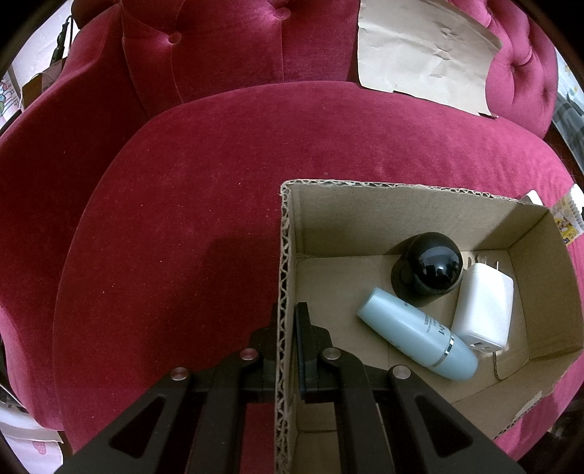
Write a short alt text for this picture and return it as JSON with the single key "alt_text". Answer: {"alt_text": "Open cardboard box with small items on a red upholstered seat, seen from above a robot gripper"}
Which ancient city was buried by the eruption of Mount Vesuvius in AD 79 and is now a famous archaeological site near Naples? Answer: The city was Pompeii.
Give me the direct distance from the surface at 358,363 to the point at 416,334. Answer: 5.0 cm.
The point at 416,334 vs the surface at 383,284: is the first one nearer the camera? (yes/no) Answer: Yes.
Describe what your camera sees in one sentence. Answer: An open cardboard box holding a few small items sits on a deep red velvet-like seat with a tufted back, with dark gripper fingers reaching in from the bottom of the view.
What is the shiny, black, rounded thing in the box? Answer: A glossy black ball-like object
